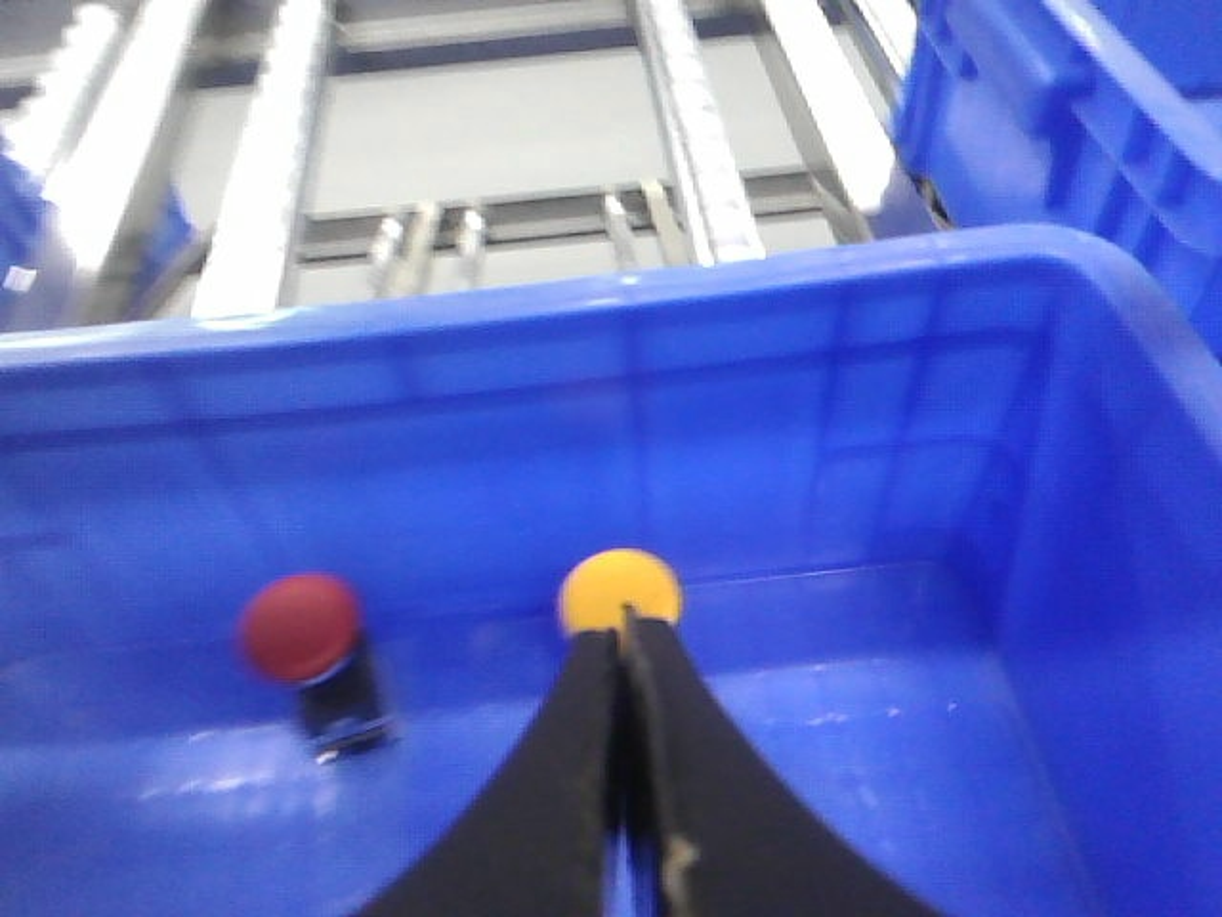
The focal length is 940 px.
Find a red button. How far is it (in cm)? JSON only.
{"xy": [298, 629], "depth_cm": 30.7}
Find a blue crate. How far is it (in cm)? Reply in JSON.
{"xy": [919, 463], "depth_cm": 34.5}
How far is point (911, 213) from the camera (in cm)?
54.2
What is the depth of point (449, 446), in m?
0.31
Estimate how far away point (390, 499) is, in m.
0.33
